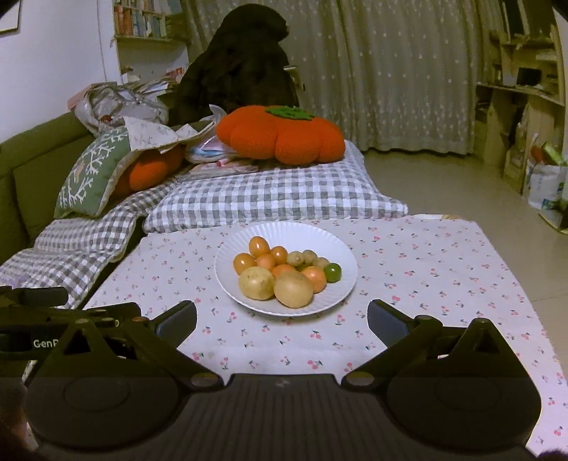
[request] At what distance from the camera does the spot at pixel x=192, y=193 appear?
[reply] Approx. 61.4 cm
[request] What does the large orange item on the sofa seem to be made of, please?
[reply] It seems to be made of soft, plush fabric.
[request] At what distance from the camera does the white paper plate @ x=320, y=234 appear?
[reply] Approx. 45.4 cm
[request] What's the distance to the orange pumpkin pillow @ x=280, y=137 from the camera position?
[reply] Approx. 61.2 cm
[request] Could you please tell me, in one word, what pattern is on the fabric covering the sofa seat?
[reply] Gingham
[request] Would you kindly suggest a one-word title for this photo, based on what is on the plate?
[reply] Produce
